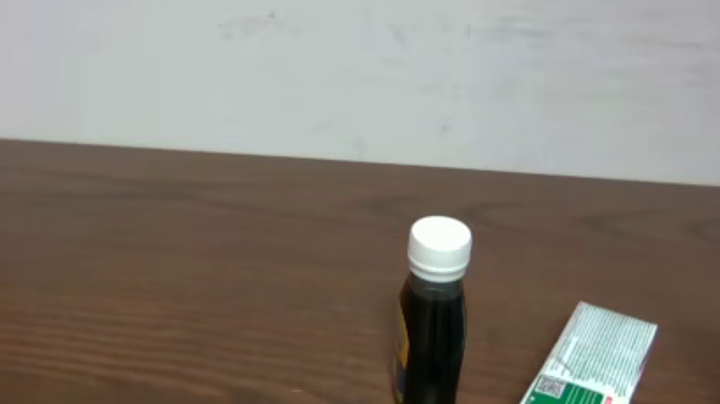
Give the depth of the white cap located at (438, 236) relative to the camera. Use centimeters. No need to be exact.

27

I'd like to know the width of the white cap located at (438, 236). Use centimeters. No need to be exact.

3

